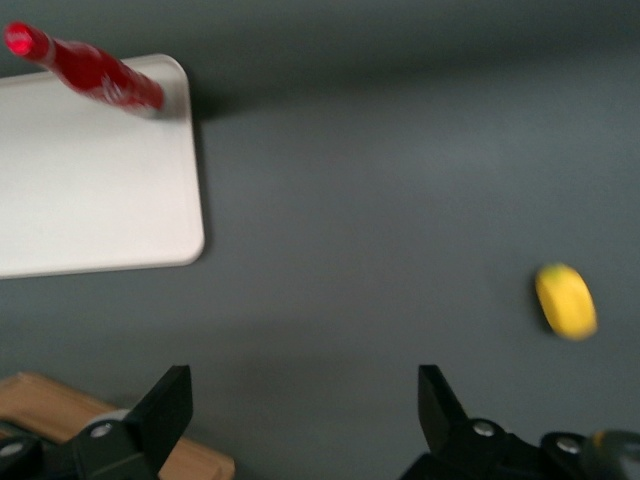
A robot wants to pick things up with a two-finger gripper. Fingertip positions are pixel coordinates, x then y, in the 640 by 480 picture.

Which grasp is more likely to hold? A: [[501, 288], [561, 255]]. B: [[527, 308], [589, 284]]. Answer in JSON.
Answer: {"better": "B", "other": "slips"}

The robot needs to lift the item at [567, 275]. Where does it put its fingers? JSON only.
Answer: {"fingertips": [[530, 316], [590, 283]]}

